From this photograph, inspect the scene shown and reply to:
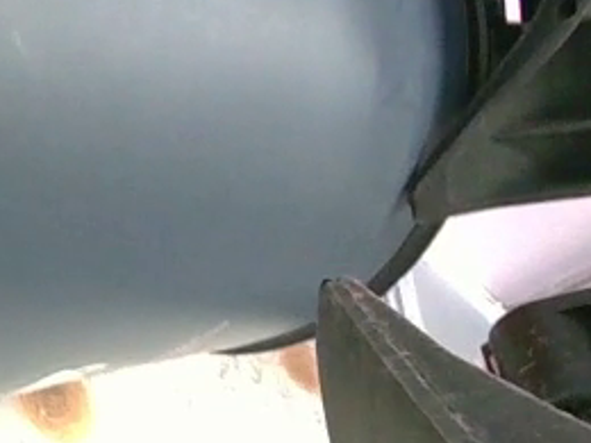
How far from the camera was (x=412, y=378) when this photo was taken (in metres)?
0.103

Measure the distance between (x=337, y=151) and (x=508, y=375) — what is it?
1.216 ft

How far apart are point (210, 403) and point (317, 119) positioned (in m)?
0.285

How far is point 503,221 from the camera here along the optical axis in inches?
36.66

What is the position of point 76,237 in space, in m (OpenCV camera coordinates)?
(-0.048, 0.003, 0.208)

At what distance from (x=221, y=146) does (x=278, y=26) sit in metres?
0.035

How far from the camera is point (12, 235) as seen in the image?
19.2 cm

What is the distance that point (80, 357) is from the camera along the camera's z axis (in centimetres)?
24.7

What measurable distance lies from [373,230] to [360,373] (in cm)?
20.4

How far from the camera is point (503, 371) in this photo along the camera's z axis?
0.621 metres

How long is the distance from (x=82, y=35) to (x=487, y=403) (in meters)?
0.122

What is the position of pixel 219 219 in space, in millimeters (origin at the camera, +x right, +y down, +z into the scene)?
(-20, -1, 246)

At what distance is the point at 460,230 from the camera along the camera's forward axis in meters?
0.937

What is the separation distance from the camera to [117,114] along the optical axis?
0.201 m

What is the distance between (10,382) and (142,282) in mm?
41

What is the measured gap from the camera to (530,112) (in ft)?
1.110

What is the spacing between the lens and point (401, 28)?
0.300 metres

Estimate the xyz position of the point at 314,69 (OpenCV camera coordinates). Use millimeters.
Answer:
(4, -40, 260)
